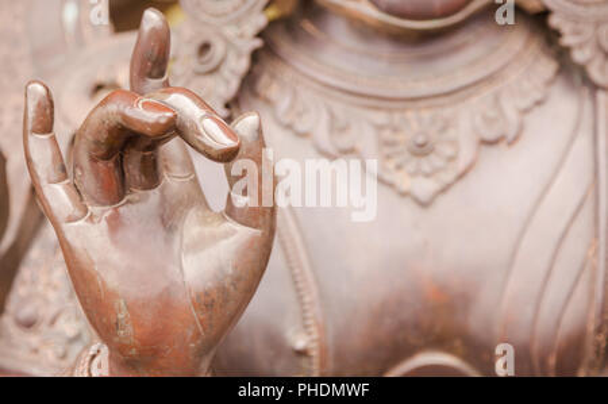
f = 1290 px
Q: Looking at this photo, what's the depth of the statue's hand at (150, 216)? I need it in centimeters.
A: 104.5 cm
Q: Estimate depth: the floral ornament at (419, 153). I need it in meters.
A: 1.275 m
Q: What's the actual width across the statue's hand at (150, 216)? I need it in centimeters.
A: 16.6 cm
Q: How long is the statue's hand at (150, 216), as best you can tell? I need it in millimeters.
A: 291 mm
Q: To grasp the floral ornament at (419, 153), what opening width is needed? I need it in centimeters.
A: 8.8 cm
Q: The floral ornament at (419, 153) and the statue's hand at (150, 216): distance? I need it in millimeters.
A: 337 mm
